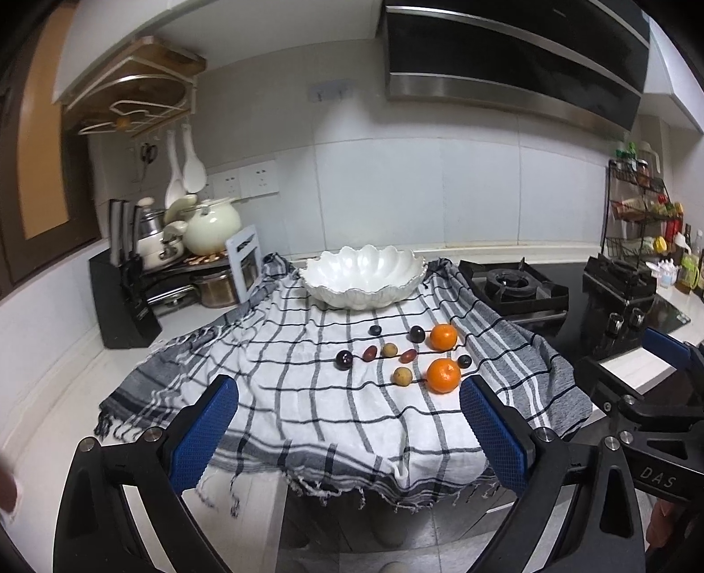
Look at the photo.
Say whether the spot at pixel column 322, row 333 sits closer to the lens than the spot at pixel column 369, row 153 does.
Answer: Yes
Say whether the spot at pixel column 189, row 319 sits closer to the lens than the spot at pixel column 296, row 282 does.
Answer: Yes
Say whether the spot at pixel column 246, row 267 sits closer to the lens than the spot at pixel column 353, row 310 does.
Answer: No
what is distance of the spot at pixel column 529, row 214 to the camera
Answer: 706 mm
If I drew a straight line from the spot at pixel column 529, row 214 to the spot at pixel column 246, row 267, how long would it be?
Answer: 838 mm
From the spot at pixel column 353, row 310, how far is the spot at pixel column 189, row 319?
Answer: 410 mm
